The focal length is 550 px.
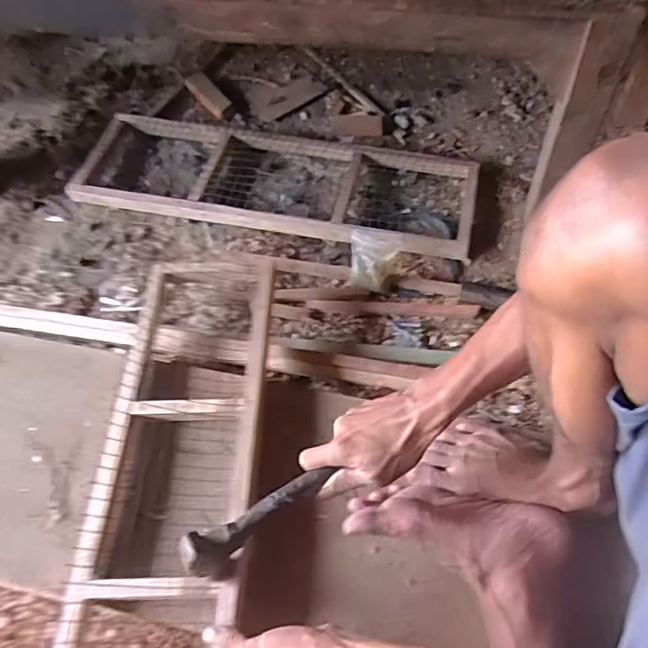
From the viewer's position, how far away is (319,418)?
25.90 inches

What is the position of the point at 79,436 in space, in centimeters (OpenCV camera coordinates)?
(-28.0, 13.3, 68.6)

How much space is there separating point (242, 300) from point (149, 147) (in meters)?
0.380

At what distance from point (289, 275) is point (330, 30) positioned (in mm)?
343

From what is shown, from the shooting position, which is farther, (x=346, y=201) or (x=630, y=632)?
(x=346, y=201)

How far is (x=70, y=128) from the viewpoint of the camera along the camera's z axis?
1.045 metres

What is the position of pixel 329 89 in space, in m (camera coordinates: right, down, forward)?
(0.020, -0.438, 1.039)

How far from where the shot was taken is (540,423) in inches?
25.69

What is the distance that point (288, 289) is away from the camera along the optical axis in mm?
815

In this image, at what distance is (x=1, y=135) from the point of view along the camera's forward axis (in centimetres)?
106.8

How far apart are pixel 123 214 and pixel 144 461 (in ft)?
1.467

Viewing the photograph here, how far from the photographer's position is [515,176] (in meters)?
0.888

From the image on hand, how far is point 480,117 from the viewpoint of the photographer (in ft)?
3.204

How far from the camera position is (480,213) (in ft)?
2.835

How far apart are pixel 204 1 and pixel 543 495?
61.6 centimetres

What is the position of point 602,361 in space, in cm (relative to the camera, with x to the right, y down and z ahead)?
(15.9, 2.2, 29.0)

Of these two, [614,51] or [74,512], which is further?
[74,512]

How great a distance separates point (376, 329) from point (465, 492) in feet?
0.908

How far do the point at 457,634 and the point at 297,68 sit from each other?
985 mm

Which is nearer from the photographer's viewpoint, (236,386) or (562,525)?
(562,525)

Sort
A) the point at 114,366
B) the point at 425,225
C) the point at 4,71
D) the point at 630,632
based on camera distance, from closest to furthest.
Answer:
the point at 630,632
the point at 114,366
the point at 425,225
the point at 4,71

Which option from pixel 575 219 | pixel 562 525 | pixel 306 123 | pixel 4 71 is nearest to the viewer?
pixel 575 219

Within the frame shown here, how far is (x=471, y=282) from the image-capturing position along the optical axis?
0.797 metres
